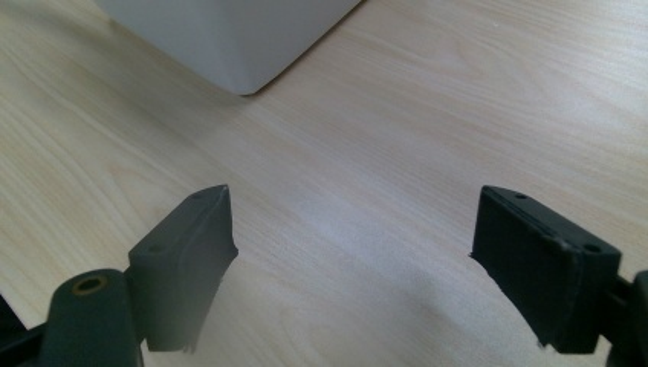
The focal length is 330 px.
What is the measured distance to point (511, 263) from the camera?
3.26 inches

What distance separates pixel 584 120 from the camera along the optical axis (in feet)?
0.555

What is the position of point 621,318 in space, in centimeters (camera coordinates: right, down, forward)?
(5.6, 2.6, 6.3)

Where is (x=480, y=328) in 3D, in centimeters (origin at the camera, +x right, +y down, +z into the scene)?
(6.1, 5.6, 12.9)

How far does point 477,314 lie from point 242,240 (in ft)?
0.341

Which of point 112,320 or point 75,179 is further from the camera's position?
point 75,179

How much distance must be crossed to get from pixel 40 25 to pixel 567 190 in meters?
0.350

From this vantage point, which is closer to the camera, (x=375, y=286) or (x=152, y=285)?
(x=152, y=285)

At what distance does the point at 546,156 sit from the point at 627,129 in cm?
4.5

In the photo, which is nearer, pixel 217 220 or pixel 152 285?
pixel 152 285

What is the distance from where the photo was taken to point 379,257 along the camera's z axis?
5.68 inches

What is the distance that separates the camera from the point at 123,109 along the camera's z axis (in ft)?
0.639

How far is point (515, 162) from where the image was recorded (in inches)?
6.34

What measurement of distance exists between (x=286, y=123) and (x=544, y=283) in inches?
5.53

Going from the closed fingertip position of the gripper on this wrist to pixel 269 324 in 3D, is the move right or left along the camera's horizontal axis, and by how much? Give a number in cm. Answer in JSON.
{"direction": "left", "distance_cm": 3.1}

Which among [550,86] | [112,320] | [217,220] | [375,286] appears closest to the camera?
[112,320]

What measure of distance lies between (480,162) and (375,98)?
0.065 meters

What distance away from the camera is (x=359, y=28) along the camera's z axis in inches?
8.39

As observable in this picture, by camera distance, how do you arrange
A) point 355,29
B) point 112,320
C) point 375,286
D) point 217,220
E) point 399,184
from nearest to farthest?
point 112,320, point 217,220, point 375,286, point 399,184, point 355,29

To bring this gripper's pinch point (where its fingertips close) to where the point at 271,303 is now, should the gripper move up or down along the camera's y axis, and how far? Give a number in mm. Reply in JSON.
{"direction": "down", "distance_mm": 44}

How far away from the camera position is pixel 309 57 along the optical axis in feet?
0.669

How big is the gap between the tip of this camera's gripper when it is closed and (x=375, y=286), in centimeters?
4.7

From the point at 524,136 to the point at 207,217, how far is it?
0.525ft

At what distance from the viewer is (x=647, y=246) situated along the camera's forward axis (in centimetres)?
13.9

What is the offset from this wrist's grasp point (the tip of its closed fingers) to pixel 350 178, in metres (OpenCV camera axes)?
(0.005, -0.009, 0.051)

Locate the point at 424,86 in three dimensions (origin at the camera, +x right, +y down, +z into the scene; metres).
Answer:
(0.057, -0.055, 0.187)

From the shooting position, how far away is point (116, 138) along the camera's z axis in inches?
7.28
